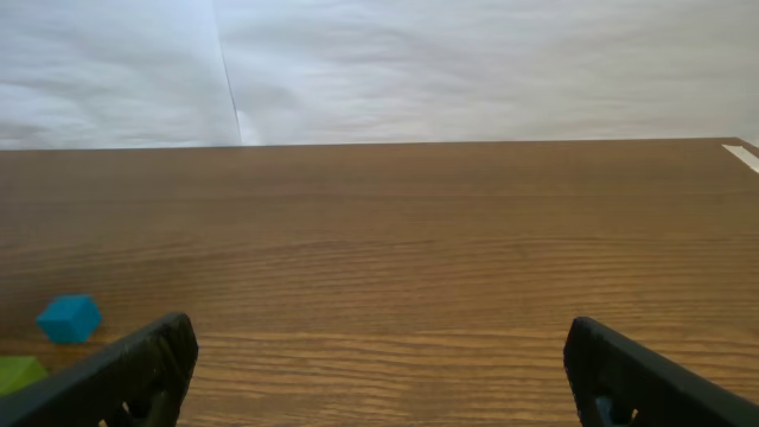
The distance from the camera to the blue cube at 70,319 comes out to 30.0 centimetres.
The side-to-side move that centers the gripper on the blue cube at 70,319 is 24.2 centimetres left.
